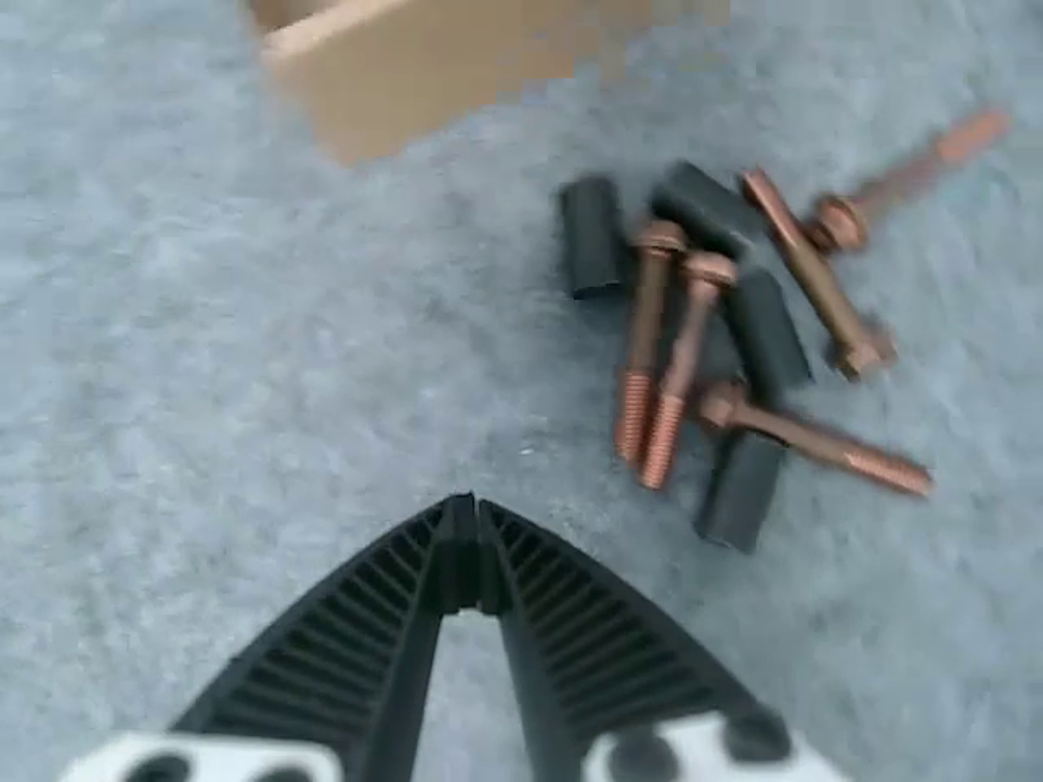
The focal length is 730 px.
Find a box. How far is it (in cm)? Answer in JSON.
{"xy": [378, 72], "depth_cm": 19.8}
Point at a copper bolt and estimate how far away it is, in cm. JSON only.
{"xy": [726, 408], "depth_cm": 21.9}
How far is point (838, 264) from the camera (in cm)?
23.9
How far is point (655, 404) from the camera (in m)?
0.234
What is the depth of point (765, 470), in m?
0.217
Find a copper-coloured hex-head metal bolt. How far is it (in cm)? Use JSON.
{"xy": [711, 272], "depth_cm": 22.2}
